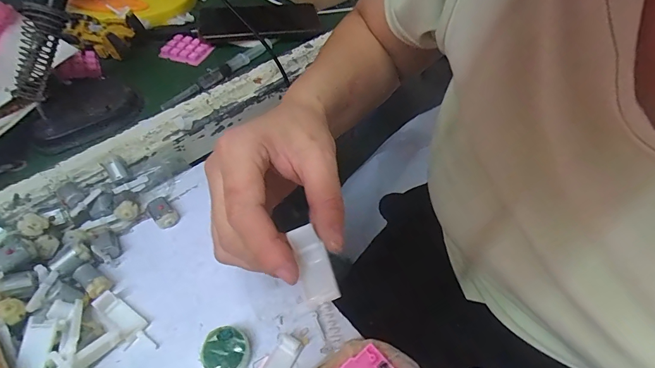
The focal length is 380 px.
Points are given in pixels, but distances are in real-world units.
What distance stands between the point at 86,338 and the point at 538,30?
0.349 meters

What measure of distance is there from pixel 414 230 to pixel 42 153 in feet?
1.439

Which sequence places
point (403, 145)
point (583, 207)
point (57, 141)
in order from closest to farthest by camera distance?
1. point (583, 207)
2. point (57, 141)
3. point (403, 145)

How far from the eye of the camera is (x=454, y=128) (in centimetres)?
26.2

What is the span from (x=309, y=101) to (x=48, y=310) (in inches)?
9.65

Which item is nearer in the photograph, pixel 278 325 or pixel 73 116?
pixel 278 325

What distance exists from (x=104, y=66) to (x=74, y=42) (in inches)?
1.90

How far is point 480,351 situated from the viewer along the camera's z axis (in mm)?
453

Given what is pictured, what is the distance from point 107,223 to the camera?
34.4cm

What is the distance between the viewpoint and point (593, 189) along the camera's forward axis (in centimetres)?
19.9

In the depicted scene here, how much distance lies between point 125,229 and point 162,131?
0.369 ft

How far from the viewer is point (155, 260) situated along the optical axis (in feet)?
1.082

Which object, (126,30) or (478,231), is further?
(126,30)

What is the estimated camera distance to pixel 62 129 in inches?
15.50

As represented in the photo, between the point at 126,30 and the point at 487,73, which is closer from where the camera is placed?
the point at 487,73

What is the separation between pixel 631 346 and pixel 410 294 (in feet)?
1.017

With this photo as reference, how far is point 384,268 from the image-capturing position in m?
0.516

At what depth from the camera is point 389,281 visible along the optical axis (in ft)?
1.680

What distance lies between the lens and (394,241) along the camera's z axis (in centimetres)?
51.8

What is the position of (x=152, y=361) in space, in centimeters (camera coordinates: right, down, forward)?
(-12.9, 13.1, 28.1)

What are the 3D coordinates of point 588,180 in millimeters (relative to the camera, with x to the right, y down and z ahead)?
(137, -2, 200)

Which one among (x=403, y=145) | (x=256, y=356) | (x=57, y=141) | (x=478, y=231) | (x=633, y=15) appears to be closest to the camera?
(x=633, y=15)

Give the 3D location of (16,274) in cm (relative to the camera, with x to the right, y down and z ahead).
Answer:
(-22.7, 6.6, 27.8)
